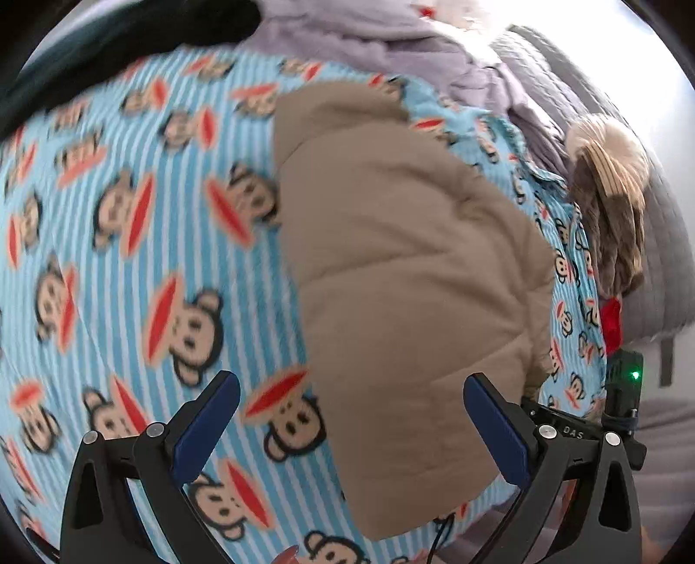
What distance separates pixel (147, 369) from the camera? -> Roughly 6.6 inches
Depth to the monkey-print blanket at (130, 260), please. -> Roughly 6.9 inches
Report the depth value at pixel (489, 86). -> Roughly 21.5 inches
